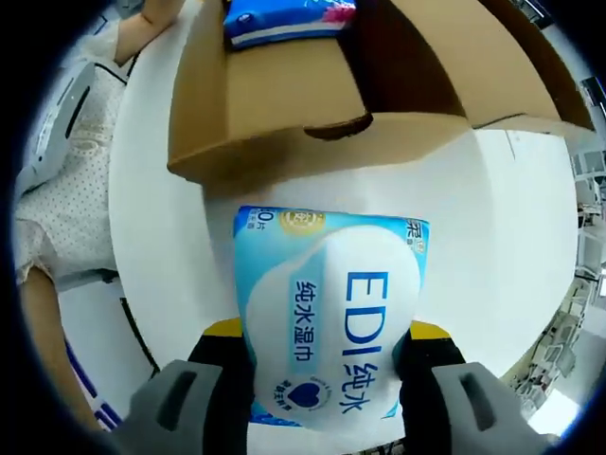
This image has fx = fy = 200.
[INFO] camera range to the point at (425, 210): 16.5 cm
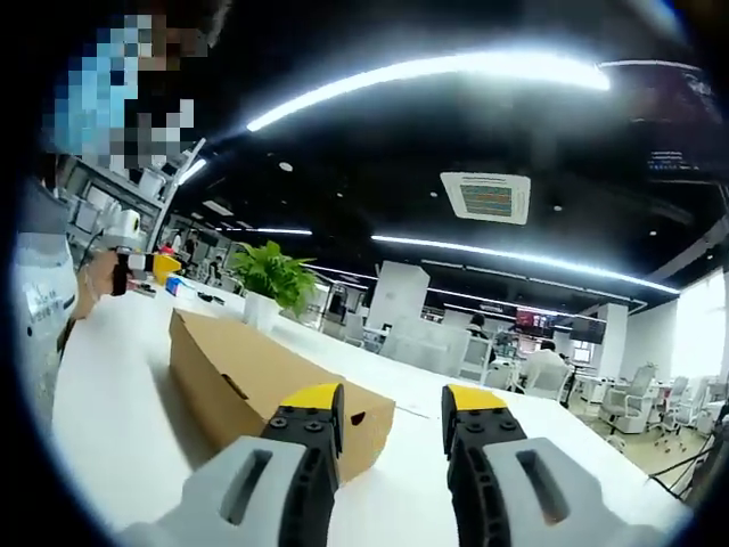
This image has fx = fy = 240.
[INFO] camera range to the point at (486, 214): 271.4 cm
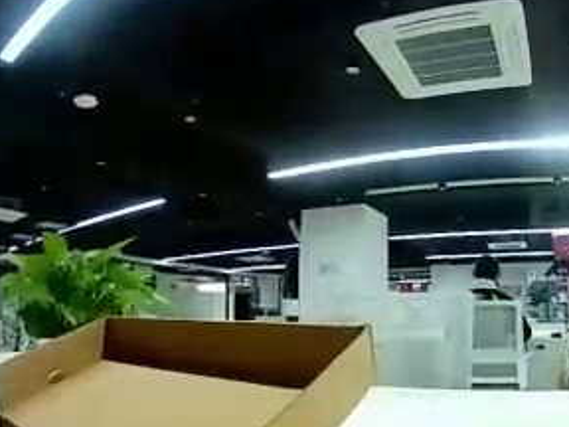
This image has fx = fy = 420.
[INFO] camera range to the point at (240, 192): 499.9 cm
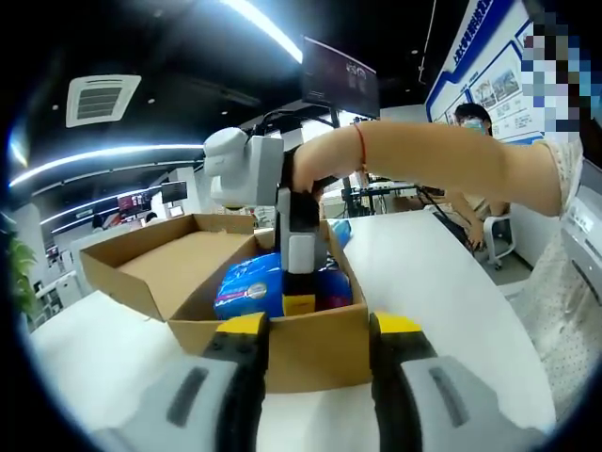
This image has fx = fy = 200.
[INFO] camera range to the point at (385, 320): 9.9 cm
